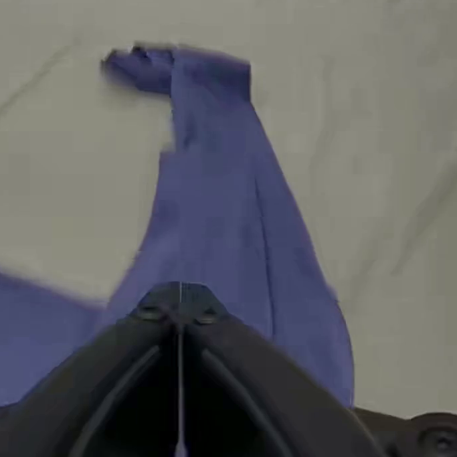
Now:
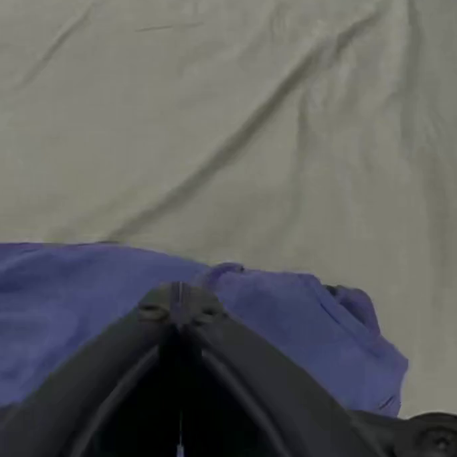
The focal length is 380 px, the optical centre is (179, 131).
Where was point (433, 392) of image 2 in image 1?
out of view
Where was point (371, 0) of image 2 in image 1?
out of view
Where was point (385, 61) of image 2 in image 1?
out of view
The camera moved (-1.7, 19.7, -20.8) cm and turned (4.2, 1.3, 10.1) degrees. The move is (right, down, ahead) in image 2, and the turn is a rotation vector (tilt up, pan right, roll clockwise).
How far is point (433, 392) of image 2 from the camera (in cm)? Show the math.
Same point in image 1: out of view, so can't triangulate
Depth by eye: about 18.7 cm
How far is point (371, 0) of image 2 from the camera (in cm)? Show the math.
Same point in image 1: out of view, so can't triangulate
Depth by eye: about 57.5 cm
